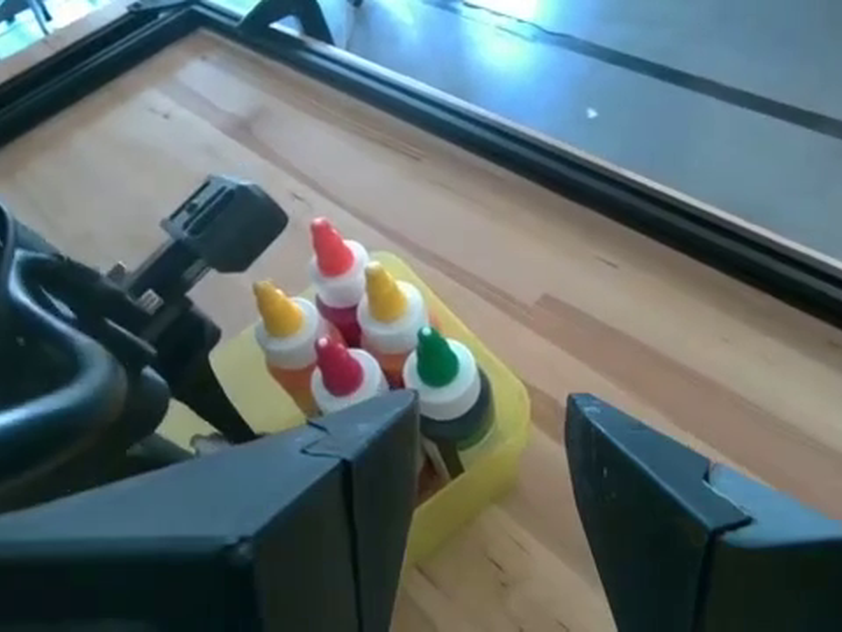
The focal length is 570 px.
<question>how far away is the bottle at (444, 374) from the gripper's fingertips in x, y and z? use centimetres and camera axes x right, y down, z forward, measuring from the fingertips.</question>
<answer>(-1.1, 0.3, 10.3)</answer>
